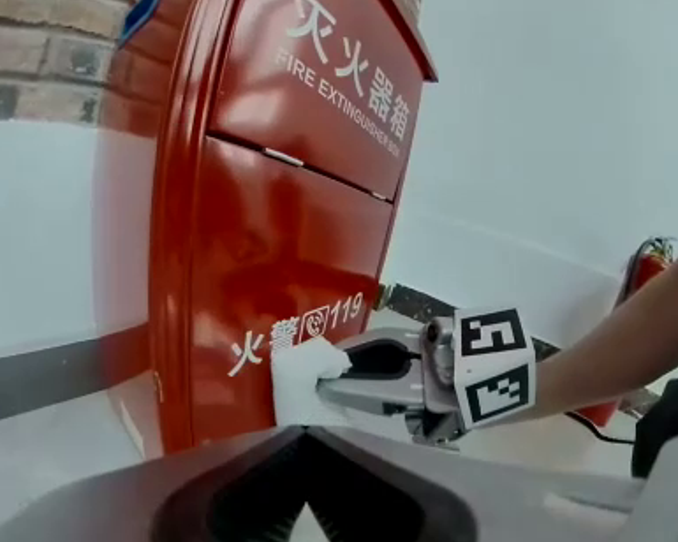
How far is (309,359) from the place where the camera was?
0.768 feet

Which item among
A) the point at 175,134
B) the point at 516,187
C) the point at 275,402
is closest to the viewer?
the point at 175,134

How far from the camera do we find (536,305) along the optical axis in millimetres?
729

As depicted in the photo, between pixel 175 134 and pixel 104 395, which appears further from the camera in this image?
pixel 104 395

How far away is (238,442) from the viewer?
0.081 meters

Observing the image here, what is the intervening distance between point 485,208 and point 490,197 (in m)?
0.037

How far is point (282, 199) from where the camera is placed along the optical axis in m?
0.183

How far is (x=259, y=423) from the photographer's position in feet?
0.745

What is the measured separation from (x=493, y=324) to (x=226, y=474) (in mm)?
229

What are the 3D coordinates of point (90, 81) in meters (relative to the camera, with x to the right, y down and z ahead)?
(-0.284, -0.239, 0.202)

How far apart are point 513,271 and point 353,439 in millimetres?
856

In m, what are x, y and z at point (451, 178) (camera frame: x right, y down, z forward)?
(0.369, -0.302, 0.835)

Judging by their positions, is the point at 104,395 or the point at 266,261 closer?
the point at 266,261

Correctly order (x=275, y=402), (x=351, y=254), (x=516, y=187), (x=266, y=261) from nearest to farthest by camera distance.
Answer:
1. (x=266, y=261)
2. (x=275, y=402)
3. (x=351, y=254)
4. (x=516, y=187)

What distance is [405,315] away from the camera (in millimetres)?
910

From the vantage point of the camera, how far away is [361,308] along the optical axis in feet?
1.244

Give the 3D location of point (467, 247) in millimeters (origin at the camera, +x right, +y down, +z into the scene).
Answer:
(409, -79, 822)

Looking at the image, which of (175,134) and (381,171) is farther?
(381,171)

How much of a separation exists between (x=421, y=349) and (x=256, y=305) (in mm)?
168

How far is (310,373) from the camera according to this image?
232mm

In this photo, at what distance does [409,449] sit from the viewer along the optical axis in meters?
0.079

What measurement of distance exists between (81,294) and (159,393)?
0.234 meters

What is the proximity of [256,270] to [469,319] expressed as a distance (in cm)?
19.3
